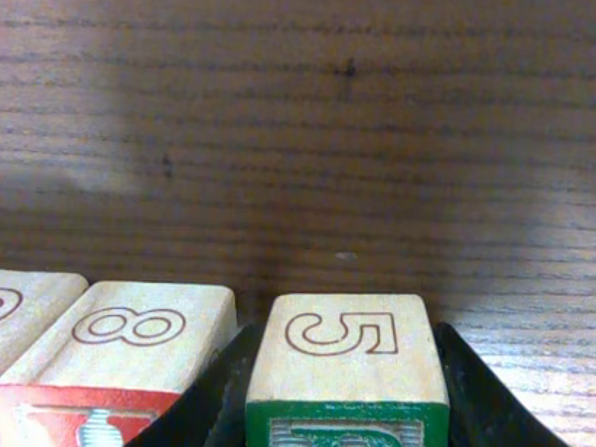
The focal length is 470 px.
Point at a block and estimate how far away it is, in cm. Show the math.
Location: (345, 389)
Edge pixels: (254, 370), (441, 370)
Size in the image = 441 - 254 = 187 px
Real size ≈ 3.0 cm
Distance from the camera = focal length × real size / size in the image = 470 × 3.0 / 187 = 7.5 cm
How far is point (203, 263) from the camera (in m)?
0.095
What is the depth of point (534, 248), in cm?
9.2
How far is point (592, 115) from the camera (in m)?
0.084
